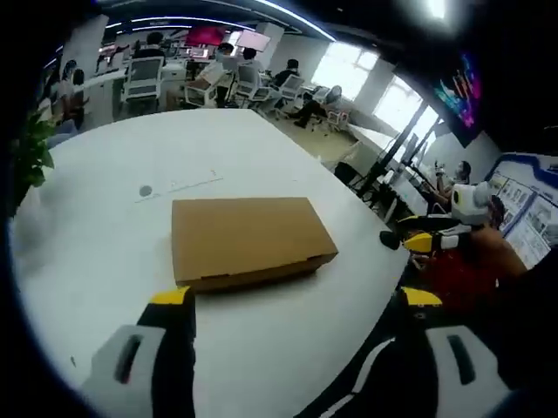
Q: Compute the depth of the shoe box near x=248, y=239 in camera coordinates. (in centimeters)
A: 29.8 centimeters
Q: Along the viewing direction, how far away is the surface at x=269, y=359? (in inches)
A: 9.7 inches
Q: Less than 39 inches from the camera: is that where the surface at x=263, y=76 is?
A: nope
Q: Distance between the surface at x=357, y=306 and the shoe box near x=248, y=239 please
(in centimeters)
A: 30.3 centimeters
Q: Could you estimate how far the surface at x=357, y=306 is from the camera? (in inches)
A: 15.1 inches
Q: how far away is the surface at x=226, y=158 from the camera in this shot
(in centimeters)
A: 58.2 centimeters
